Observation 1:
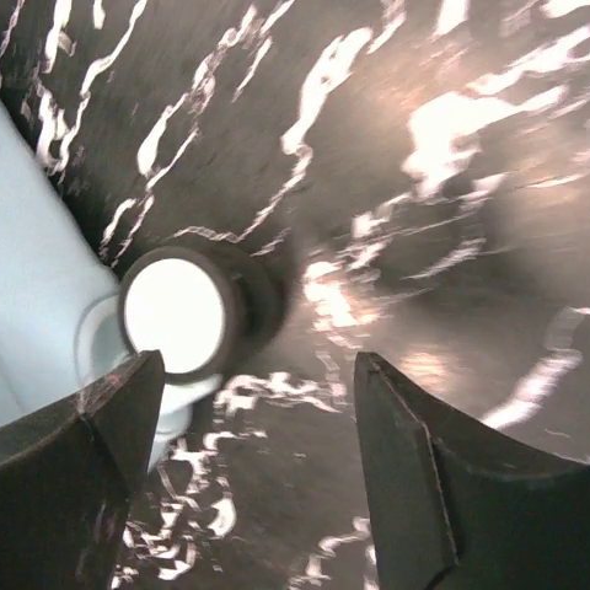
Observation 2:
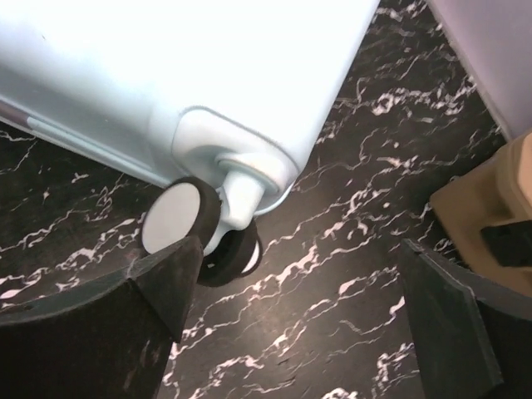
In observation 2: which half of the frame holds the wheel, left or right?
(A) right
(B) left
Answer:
(B)
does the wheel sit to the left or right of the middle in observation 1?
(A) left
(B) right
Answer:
(A)
